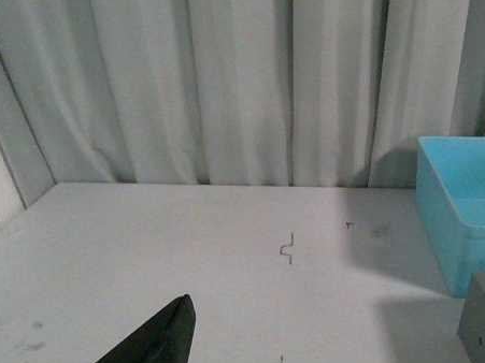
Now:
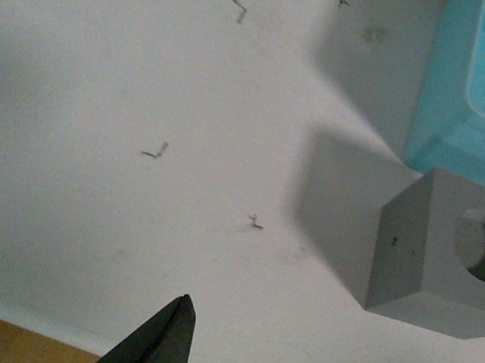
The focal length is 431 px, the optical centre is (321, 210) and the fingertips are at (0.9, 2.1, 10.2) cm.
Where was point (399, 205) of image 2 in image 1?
[467, 317]
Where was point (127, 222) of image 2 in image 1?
out of view
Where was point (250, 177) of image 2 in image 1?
[351, 353]
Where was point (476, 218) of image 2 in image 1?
out of view
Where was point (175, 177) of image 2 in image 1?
out of view
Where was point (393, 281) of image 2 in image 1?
out of view
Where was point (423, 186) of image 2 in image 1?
[473, 288]
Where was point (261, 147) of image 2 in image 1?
[348, 330]
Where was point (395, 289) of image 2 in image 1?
out of view
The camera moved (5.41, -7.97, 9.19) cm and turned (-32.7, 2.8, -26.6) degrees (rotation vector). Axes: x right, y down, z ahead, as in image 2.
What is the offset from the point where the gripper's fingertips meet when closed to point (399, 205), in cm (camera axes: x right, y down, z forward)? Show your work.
Match in image 1: (467, 317)
Lens distortion: small
Without the rotation = (467, 317) rotated by (32.7, -2.8, 26.6) degrees = (437, 123)
Disparity in y = 123 - 205 = -82 px
Pixels from centre = 123 - 210 = -87 px
Depth = (focal length * move down - pixels from centre * move ahead) / disparity = (431 * (-7.97) - (-87) * 9.19) / (-82) = (-3435.07 - (-799.53)) / (-82) = -2635.54 / (-82) = 32.1 cm
Right of the camera = (x - centre x) * depth / focal length = (399 - 321) * 32.1 / 431 = 5.8 cm
Down from the camera = (y - centre y) * depth / focal length = (205 - 210) * 32.1 / 431 = -0.4 cm
From the fingertips = (right, down, depth) - fingertips = (5.8, -0.4, 32.1) - (0.9, 2.1, 10.2) = (4.9, -2.5, 21.9) cm
Would closing now pinch that exact spot? no
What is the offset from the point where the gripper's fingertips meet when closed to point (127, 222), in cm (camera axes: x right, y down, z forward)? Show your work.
Match in image 1: out of view, so can't triangulate
Depth by eye: about 28.9 cm
Right of the camera = (x - centre x) * depth / focal length = (127 - 321) * 28.9 / 431 = -13.0 cm
Down from the camera = (y - centre y) * depth / focal length = (222 - 210) * 28.9 / 431 = 0.8 cm
From the fingertips = (right, down, depth) - fingertips = (-13.0, 0.8, 28.9) - (0.9, 2.1, 10.2) = (-13.9, -1.3, 18.7) cm
Would closing now pinch that exact spot? no
